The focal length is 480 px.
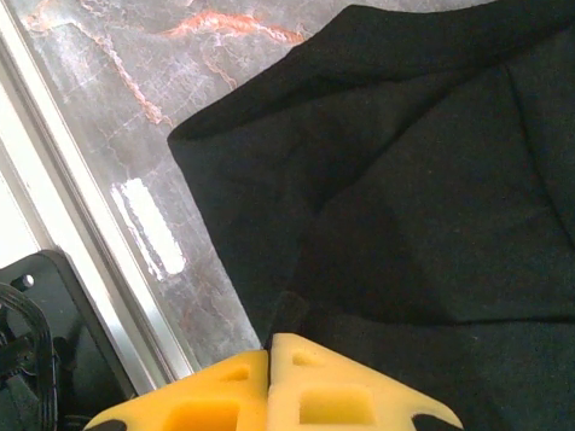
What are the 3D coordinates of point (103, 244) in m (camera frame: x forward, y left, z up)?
(0.209, 0.082, -0.013)

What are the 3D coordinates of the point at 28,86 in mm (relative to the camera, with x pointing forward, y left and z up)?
(200, 114, 57)

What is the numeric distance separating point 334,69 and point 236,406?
0.524 ft

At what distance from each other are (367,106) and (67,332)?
162 mm

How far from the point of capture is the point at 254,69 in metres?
0.199

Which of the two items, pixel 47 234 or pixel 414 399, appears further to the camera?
pixel 47 234

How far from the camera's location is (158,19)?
0.196 meters

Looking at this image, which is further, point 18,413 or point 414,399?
point 18,413

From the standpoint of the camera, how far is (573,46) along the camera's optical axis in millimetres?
201

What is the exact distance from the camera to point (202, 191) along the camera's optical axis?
0.203m

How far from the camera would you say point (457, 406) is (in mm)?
219

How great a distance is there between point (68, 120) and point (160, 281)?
8.2 centimetres

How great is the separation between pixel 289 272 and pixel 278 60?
92 millimetres

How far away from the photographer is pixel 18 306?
0.174m

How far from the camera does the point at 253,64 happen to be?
0.198 metres

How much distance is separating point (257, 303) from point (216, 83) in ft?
0.319

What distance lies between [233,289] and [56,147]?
0.100 meters

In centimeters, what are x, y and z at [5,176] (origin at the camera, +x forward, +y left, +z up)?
(20.4, 12.6, 1.7)

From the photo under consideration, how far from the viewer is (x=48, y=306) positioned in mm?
201

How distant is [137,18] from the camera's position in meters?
0.196
